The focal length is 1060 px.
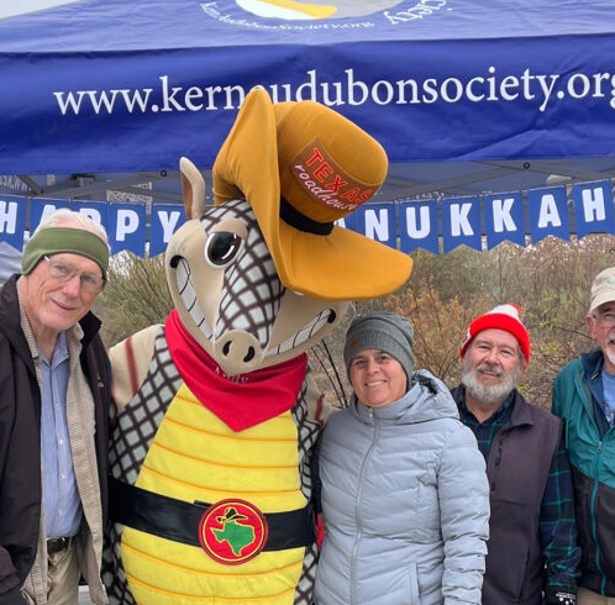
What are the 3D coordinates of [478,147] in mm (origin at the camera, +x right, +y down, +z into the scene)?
(559, -503, 3493)

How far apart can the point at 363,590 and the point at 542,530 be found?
619 mm

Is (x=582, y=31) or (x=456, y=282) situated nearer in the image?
(x=582, y=31)

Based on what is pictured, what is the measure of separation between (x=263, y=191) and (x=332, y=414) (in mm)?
726

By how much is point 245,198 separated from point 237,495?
0.83m

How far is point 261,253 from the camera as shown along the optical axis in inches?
113

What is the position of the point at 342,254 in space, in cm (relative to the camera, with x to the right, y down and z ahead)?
(10, -13, 294)

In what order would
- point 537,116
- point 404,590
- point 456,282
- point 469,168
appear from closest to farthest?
point 404,590 → point 537,116 → point 469,168 → point 456,282

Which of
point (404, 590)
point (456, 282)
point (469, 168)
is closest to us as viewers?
point (404, 590)

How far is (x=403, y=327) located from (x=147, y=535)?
0.91 metres

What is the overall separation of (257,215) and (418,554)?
102 centimetres

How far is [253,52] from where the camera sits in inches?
137

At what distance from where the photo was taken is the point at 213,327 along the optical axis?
2839 millimetres

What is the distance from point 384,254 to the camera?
300 cm

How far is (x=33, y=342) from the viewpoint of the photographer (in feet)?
9.05

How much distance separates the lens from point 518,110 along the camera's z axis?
3.47 metres

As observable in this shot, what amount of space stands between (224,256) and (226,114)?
31.6 inches

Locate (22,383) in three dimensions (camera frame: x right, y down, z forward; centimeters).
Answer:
(-71, 20, 268)

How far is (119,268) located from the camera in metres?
12.8

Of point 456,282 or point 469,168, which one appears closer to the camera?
point 469,168

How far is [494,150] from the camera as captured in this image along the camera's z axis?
11.4 feet

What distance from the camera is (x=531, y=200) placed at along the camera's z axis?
172 inches

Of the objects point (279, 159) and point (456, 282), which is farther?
point (456, 282)
